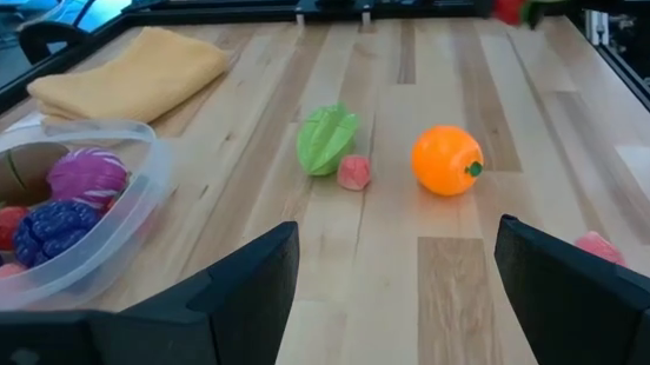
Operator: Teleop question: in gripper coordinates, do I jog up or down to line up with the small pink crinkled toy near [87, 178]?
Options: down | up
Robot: down
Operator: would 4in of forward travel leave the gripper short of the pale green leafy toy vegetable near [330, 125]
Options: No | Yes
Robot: Yes
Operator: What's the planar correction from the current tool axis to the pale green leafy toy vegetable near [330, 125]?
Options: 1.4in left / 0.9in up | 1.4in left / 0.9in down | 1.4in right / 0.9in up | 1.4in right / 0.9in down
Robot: 1.4in left / 0.9in down
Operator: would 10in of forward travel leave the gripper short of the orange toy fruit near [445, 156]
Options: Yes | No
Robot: No
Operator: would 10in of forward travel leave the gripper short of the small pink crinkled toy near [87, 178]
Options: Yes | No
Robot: No
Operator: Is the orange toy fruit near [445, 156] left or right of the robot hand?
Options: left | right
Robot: right
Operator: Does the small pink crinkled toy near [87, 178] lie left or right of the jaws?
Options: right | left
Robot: left
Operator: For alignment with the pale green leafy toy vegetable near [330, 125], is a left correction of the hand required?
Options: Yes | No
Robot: Yes
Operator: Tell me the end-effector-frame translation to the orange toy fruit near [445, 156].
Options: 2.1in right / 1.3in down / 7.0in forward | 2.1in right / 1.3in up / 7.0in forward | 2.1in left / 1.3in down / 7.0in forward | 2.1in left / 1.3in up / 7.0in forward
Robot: 2.1in right / 1.3in down / 7.0in forward
